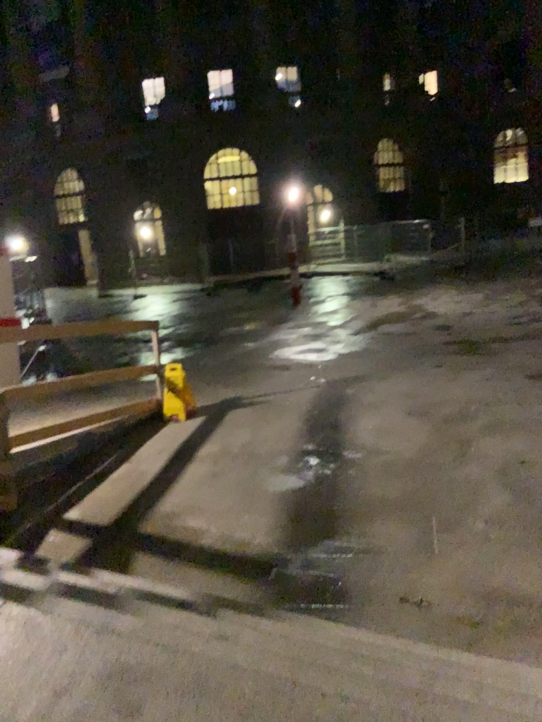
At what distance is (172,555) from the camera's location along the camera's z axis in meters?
4.07

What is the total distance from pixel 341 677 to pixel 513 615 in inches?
67.1

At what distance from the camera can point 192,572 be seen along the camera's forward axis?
376 cm

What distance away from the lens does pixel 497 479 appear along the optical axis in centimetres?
478

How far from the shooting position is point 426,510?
439cm

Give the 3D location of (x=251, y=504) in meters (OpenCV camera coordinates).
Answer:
(-0.14, 1.18, 4.70)

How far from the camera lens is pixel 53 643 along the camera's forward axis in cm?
206

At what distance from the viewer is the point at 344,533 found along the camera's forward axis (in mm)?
4188

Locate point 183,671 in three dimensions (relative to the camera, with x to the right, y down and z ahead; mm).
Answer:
(-267, 986, 1876)

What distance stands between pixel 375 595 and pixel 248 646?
1436mm

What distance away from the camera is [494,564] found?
365cm

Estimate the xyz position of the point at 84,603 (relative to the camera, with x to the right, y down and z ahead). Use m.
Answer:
(-0.80, 1.08, 2.62)

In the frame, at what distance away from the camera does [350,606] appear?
11.0ft

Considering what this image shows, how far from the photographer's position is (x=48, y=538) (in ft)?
14.5
